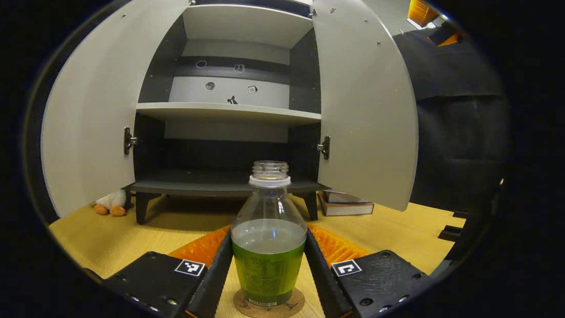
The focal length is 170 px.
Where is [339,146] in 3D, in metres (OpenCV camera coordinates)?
(0.127, -0.030, 0.354)

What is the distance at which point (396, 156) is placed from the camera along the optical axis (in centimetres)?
21.5

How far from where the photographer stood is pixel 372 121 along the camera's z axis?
26.1cm

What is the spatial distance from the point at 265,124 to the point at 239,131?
0.328 feet

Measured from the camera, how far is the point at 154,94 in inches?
13.02

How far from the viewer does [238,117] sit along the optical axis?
16.18 inches

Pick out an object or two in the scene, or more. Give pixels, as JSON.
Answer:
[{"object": "uncapped green-labelled clear bottle", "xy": [269, 239]}, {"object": "round cork coaster", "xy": [269, 313]}]

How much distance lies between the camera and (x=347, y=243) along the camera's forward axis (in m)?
0.10

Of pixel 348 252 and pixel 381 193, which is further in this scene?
pixel 381 193

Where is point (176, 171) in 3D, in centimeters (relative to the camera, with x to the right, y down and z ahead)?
(-34.3, 4.8, 45.6)

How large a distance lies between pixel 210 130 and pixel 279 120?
0.26 metres

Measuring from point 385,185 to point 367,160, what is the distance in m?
0.07

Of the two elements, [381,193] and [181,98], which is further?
[181,98]

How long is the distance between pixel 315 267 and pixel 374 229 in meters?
0.41

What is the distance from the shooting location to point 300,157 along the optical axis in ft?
1.72

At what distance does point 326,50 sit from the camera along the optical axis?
14.18 inches

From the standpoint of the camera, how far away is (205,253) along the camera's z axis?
8.8cm

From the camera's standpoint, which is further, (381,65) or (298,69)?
(298,69)
